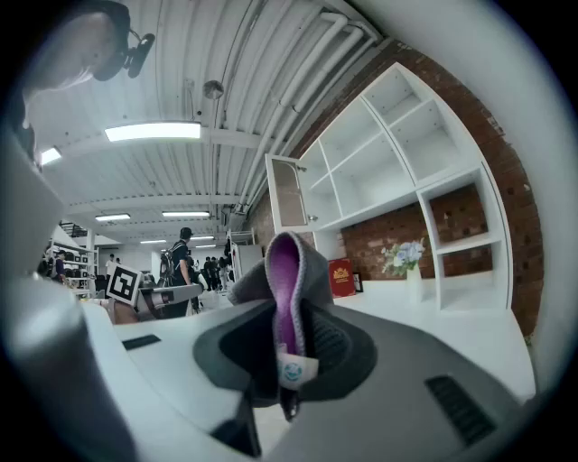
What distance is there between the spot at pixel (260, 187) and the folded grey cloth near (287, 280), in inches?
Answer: 102.2 in
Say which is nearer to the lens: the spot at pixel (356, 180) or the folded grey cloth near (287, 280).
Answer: The folded grey cloth near (287, 280)
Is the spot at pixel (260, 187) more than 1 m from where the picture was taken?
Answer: Yes
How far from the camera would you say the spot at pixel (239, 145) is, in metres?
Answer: 1.684 m
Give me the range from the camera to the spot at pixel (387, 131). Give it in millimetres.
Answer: 481 mm
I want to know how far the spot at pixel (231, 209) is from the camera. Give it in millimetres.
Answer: 3593 mm
